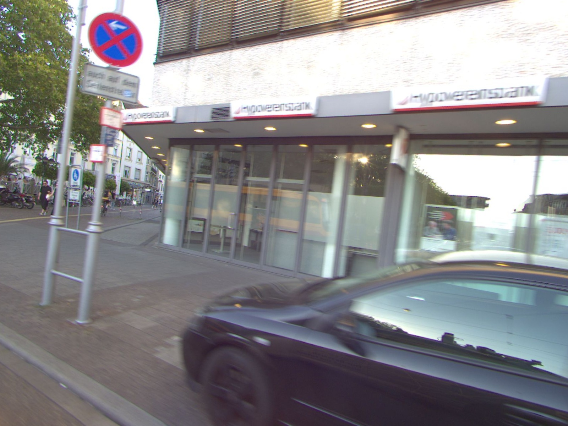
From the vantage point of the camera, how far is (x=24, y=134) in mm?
27466

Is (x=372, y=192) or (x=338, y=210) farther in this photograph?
(x=372, y=192)

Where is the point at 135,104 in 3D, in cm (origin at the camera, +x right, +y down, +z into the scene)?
(-174, -122, 414)

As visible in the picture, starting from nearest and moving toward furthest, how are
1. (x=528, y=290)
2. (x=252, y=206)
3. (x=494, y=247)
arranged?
(x=528, y=290)
(x=494, y=247)
(x=252, y=206)

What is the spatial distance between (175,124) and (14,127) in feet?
81.3

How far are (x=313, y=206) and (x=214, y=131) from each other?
2781 mm

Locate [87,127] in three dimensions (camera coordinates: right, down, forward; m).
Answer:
(-14.27, -5.95, 25.58)

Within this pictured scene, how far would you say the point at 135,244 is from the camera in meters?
10.6

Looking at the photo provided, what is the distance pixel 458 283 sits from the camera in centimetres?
181

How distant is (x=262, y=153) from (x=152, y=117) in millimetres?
3263

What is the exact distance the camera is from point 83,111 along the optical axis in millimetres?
20764

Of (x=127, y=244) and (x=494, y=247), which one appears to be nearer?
(x=494, y=247)

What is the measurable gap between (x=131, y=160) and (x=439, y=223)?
258ft

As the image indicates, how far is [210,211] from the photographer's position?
907 centimetres

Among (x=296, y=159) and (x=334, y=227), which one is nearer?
(x=334, y=227)

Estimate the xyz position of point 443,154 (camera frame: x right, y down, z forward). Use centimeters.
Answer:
(351, -122, 776)

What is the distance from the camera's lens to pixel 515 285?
5.64 ft

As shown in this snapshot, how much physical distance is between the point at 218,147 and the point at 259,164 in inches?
146

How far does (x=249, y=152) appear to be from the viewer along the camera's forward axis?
10418 mm

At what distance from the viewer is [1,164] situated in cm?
3013

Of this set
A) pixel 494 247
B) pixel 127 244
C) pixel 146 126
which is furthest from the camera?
pixel 127 244

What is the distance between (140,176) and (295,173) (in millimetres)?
73390

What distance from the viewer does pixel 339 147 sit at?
7530 millimetres
